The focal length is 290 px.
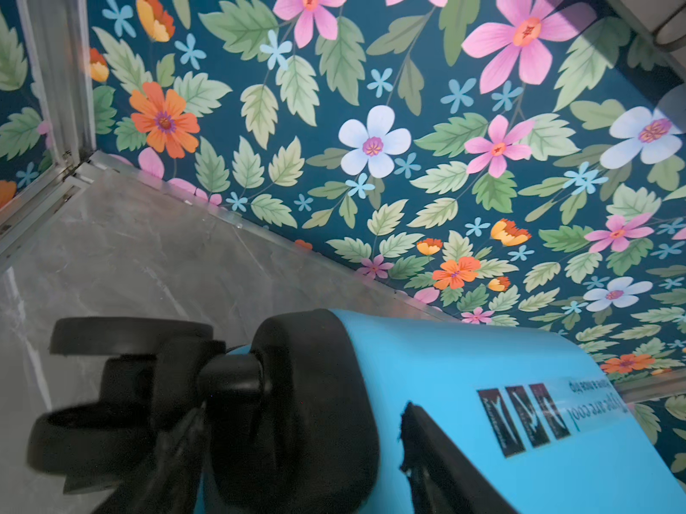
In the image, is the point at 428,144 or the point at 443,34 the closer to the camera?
the point at 443,34

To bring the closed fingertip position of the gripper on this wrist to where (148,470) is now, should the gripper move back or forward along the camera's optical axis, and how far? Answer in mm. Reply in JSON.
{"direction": "back", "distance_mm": 31}

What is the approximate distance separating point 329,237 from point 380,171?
0.447 feet

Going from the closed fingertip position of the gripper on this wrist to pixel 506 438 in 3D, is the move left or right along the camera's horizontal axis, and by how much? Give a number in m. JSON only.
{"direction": "right", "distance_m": 0.086}

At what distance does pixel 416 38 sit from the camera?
29.4 cm

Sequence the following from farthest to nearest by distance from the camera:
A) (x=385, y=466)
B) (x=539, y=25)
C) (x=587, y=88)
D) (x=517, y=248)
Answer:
(x=517, y=248) > (x=587, y=88) > (x=539, y=25) > (x=385, y=466)

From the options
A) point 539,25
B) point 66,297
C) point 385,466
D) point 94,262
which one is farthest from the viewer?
point 539,25

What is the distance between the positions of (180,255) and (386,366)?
0.301 metres

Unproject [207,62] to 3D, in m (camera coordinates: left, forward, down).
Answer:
(0.151, 0.304, -0.202)

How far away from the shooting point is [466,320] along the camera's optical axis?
625 millimetres

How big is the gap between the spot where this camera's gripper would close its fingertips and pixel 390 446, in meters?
0.028

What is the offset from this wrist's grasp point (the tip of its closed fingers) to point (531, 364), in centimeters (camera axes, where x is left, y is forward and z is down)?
(-12.5, 9.6, 1.0)

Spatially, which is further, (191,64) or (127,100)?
(127,100)

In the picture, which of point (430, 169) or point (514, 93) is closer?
point (514, 93)

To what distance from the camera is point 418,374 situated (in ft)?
0.395

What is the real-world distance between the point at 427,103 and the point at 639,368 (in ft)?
2.525

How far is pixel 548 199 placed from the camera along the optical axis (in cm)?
42.1

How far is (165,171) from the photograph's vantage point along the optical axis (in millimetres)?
391

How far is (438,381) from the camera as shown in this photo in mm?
127

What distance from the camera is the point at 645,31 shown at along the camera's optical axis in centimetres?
29.0

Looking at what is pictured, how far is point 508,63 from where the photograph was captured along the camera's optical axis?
31.0 centimetres

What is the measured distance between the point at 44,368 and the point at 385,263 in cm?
44.9

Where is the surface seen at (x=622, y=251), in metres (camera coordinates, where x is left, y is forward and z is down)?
(-0.410, 0.480, -0.008)

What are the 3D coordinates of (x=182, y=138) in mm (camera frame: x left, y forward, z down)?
(215, 361, -148)

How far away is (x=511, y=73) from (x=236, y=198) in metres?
0.362

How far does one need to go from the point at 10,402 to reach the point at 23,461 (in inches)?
1.67

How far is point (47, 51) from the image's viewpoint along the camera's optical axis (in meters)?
0.273
